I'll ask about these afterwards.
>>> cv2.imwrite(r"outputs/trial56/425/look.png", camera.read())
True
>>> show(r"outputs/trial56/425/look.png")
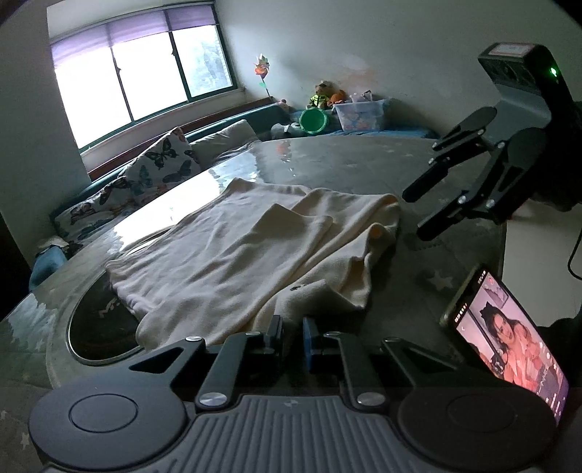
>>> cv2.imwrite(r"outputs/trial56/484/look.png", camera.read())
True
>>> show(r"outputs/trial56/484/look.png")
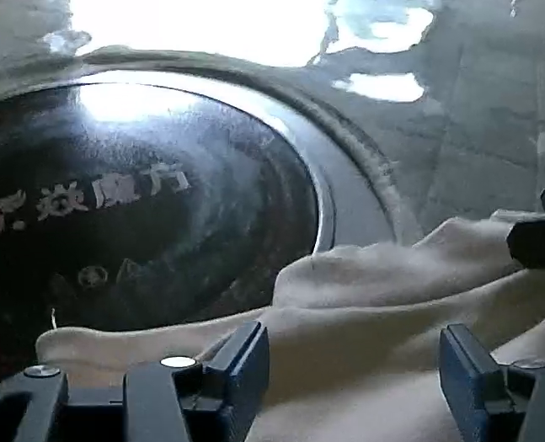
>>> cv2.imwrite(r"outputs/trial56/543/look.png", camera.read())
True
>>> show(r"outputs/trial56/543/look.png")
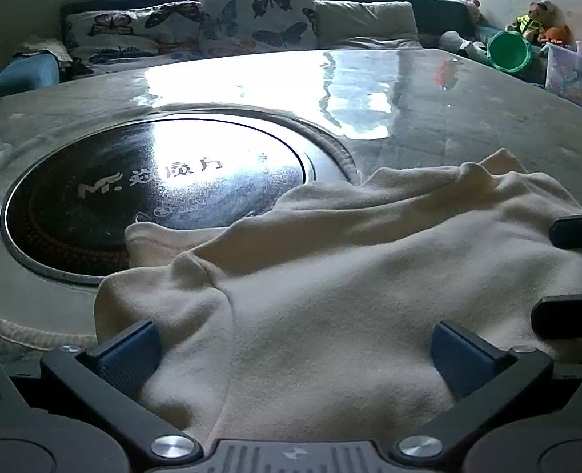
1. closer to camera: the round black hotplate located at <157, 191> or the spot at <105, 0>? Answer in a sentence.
The nearer one is the round black hotplate located at <157, 191>.
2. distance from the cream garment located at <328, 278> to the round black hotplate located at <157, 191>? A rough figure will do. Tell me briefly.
roughly 171 millimetres
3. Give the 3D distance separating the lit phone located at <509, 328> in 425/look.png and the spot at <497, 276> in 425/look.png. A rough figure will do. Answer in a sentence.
I get 47 millimetres.
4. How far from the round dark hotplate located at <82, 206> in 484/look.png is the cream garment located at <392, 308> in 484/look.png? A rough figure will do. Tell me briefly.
Roughly 157 millimetres.
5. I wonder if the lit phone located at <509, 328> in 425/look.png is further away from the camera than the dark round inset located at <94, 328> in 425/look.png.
nope
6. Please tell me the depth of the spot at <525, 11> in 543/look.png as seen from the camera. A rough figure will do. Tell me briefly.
Approximately 2032 millimetres.
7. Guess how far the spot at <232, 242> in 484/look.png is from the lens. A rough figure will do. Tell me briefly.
Estimated at 271 millimetres.
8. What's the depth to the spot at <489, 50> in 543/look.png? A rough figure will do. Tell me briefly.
Looks like 1997 millimetres.
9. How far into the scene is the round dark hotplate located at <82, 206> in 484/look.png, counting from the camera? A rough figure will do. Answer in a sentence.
I'd estimate 289 millimetres.
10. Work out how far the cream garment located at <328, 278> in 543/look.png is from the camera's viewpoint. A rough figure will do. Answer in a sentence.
It's about 176 millimetres away.
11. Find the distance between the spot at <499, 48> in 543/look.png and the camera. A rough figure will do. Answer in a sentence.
I'd estimate 1966 millimetres.
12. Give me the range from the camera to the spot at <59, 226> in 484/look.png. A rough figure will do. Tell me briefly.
Somewhere near 279 millimetres.
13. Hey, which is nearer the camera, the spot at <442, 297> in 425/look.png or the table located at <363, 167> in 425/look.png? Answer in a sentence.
The spot at <442, 297> in 425/look.png sits closer.
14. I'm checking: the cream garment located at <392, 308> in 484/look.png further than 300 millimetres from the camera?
nope
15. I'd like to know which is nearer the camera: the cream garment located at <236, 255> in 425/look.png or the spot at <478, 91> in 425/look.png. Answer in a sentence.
The cream garment located at <236, 255> in 425/look.png is the nearer one.
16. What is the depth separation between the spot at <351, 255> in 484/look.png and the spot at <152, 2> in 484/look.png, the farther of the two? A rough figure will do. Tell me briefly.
Estimated 259 millimetres.
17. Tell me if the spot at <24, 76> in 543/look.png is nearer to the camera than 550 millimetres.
nope
